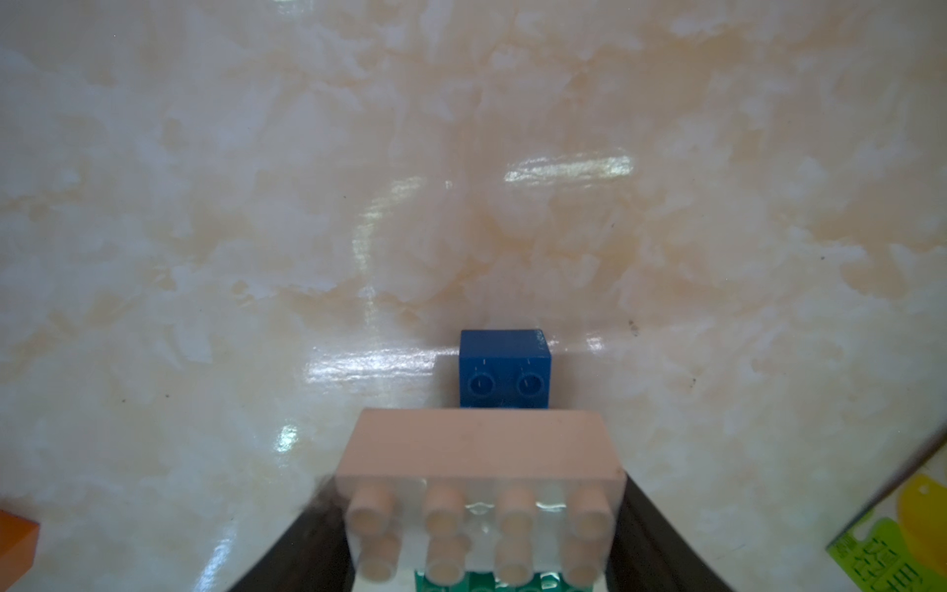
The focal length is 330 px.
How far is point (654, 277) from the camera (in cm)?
12.4
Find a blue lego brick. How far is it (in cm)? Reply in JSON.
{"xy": [504, 358], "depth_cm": 10.8}
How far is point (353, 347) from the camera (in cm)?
13.2
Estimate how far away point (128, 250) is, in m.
0.121
